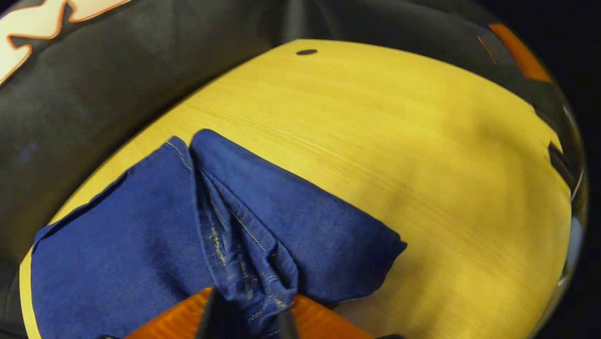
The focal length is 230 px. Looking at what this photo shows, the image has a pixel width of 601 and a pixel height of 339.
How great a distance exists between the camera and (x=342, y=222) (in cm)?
15.8

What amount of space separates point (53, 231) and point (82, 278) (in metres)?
0.129

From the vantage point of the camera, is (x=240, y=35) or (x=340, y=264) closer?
(x=340, y=264)

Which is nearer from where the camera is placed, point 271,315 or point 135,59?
point 271,315

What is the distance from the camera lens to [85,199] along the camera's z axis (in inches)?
10.10

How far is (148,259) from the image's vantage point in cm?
15.1

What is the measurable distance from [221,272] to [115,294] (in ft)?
0.397

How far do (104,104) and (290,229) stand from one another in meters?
0.377

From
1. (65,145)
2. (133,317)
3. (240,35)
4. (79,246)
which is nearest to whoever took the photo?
(133,317)

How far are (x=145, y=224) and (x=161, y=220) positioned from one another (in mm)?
19

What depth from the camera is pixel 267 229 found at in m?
0.160

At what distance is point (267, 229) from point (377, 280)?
9.0 centimetres

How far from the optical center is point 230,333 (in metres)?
0.104

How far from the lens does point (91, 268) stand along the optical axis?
13.8 centimetres

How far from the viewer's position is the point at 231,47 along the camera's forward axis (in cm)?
39.8

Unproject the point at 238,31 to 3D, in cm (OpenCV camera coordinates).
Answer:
(-10.4, -33.4, 38.2)

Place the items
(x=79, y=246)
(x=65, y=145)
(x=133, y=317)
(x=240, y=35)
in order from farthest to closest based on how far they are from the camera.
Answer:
(x=240, y=35) → (x=65, y=145) → (x=79, y=246) → (x=133, y=317)

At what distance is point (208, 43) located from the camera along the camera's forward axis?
35.2 centimetres

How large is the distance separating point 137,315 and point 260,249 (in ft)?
0.426

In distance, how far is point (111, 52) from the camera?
222mm

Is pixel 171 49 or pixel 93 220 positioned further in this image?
pixel 171 49

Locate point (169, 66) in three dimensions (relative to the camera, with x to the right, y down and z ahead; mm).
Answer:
(-215, -223, 321)

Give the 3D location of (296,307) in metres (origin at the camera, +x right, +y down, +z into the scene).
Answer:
(0.002, 0.085, 0.104)
